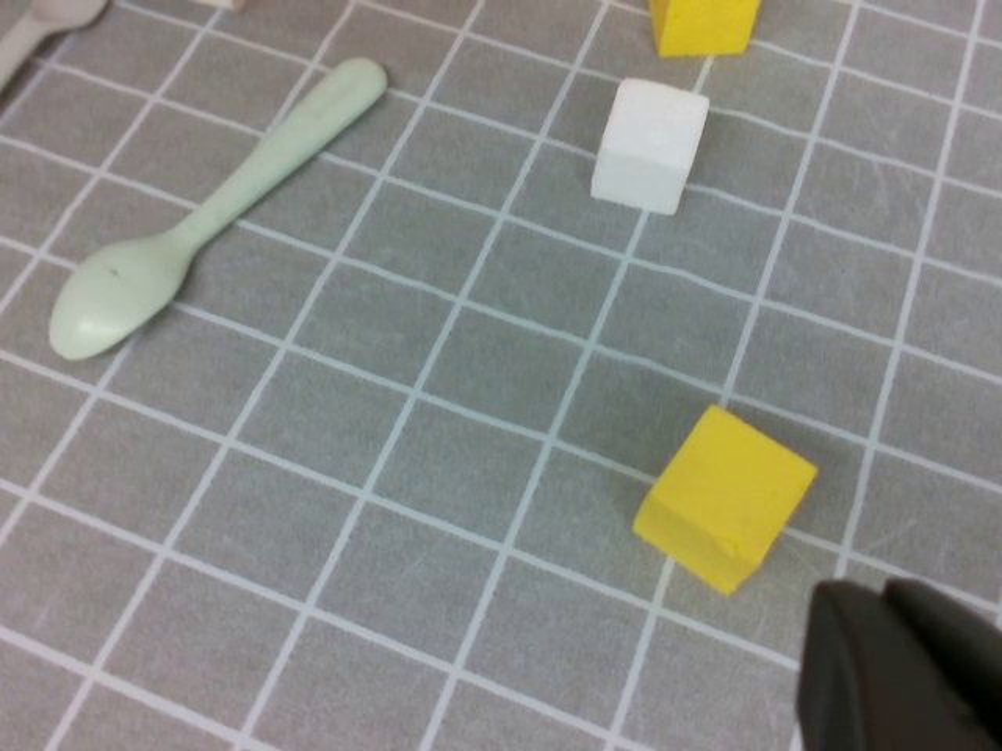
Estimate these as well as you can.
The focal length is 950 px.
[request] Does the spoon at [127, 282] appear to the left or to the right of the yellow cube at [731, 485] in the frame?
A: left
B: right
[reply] A
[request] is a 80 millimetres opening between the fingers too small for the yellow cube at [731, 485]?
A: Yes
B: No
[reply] B
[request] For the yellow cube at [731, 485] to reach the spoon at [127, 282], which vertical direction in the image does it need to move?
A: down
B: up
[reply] B
